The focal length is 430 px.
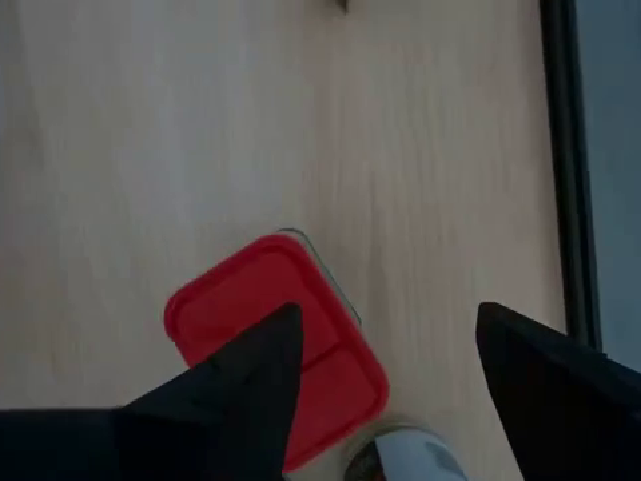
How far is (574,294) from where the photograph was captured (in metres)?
0.359

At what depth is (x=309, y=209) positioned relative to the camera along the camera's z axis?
354mm

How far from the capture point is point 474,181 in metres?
0.356

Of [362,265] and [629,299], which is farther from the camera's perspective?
[629,299]

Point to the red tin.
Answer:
(255, 290)

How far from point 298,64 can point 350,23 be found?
5.4 cm

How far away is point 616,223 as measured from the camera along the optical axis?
3.791 feet

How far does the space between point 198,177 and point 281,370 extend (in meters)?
0.294

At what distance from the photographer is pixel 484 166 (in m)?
0.355

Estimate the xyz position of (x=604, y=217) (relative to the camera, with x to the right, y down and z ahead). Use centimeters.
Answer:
(79.7, -6.6, 115.1)

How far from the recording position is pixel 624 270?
1.164 metres

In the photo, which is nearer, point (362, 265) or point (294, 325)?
point (294, 325)

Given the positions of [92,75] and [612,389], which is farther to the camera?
[92,75]

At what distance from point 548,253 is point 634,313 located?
3.590ft

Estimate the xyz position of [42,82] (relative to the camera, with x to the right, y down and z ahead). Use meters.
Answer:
(-0.213, -0.122, 0.345)

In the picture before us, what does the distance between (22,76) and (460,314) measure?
396mm

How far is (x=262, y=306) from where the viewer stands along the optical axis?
116mm

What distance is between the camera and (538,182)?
35.7 cm
